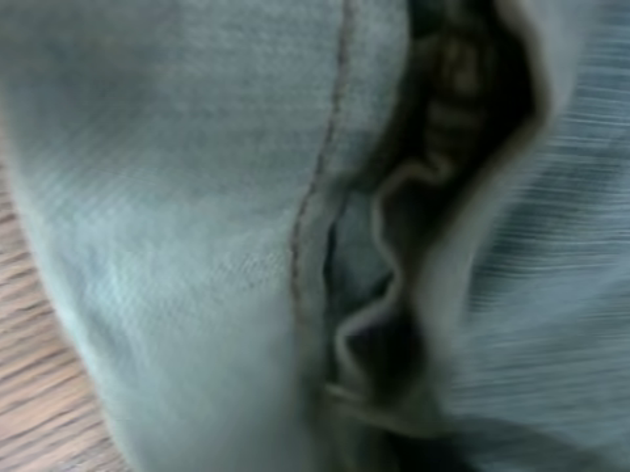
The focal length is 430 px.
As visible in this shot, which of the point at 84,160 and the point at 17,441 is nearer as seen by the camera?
the point at 84,160

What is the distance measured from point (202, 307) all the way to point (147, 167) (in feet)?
0.09

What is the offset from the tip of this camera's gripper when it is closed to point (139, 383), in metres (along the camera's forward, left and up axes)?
(-0.015, 0.034, 0.006)

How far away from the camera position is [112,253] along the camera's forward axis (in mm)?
71

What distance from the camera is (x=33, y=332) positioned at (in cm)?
8.4

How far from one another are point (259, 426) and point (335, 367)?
0.75 inches

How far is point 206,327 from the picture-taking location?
0.08 metres

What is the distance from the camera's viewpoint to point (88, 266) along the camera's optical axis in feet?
0.23

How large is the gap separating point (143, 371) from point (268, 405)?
0.03 meters

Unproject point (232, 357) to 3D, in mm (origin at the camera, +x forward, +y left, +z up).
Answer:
(81, 15, -23)

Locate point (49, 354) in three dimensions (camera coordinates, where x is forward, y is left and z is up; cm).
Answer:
(8.6, 5.3, -2.4)

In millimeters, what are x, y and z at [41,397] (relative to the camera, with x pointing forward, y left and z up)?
(87, 56, -33)

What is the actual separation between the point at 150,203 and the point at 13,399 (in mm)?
54

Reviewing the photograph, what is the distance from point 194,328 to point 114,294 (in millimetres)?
15

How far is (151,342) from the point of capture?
0.08m

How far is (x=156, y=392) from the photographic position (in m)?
0.08

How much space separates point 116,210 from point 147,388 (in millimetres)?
35

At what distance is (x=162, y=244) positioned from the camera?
71 mm

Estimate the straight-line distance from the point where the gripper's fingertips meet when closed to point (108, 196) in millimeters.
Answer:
60

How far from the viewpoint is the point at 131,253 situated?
7.1cm

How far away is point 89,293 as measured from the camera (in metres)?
0.07
